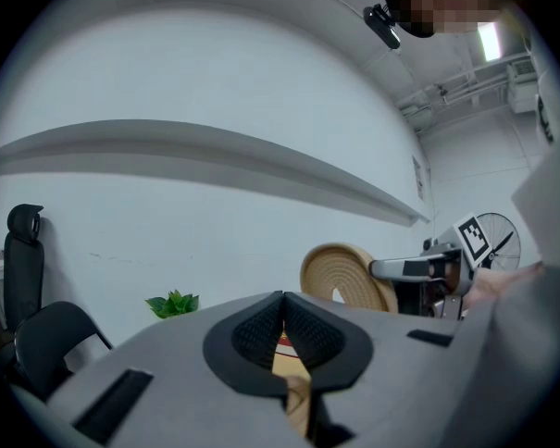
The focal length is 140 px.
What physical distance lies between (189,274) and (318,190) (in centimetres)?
77.2

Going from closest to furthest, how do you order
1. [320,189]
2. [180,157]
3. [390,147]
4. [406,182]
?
1. [180,157]
2. [320,189]
3. [390,147]
4. [406,182]

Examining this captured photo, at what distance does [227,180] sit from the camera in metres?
0.57

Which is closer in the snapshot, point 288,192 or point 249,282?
point 249,282

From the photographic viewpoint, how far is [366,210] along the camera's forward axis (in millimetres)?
975

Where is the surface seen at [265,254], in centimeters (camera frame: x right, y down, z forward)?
(-6.8, 13.9, 63.4)

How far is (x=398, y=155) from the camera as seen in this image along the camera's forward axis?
1.06 m

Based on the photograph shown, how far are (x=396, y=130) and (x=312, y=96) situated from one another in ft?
4.46

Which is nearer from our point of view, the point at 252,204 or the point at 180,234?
the point at 180,234

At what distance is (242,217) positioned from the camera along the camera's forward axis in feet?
1.96

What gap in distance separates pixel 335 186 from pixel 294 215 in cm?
36.5

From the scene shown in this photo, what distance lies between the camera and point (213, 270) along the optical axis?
54.0 cm

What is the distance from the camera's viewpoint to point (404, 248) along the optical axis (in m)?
1.31

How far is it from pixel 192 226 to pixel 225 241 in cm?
14.9

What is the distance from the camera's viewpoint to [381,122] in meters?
0.97

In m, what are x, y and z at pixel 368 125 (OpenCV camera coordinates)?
(0.687, -0.767, 0.835)

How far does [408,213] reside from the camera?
1.32 m
